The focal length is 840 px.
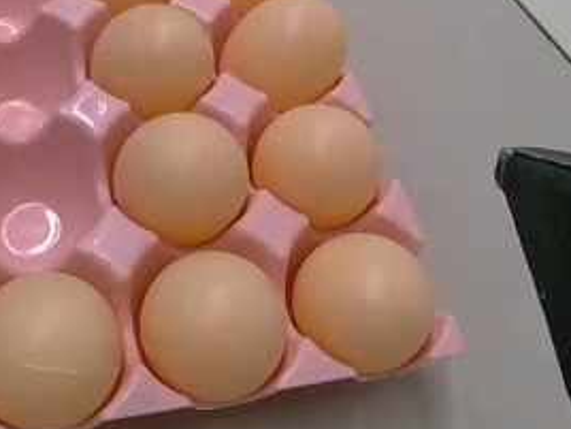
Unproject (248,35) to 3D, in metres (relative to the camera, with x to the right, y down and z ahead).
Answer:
(-0.012, -0.060, 0.280)

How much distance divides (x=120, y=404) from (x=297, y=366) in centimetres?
4.7

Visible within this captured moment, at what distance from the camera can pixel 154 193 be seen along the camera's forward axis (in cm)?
23.4

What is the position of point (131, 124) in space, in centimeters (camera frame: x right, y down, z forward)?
(-4.7, -2.8, 25.7)

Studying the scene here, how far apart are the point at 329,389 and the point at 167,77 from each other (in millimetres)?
104

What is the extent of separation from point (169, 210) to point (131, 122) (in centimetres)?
3.8

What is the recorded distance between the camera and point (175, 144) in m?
0.239

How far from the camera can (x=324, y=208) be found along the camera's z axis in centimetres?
25.4

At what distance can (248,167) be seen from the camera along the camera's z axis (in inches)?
10.45

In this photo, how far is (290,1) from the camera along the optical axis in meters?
0.284

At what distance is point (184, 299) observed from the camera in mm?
219

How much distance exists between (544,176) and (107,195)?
171 mm

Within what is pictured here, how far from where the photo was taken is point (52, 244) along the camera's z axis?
246 millimetres

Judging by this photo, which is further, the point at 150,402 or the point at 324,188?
the point at 324,188

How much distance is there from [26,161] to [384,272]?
11.0 centimetres

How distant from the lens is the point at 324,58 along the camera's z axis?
283mm

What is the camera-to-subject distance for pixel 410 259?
0.242 metres

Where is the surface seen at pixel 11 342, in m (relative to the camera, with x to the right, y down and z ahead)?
(-0.065, 0.030, 0.201)

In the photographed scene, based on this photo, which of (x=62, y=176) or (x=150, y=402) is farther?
(x=62, y=176)

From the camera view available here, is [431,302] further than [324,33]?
No

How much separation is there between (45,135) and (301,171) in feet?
0.254
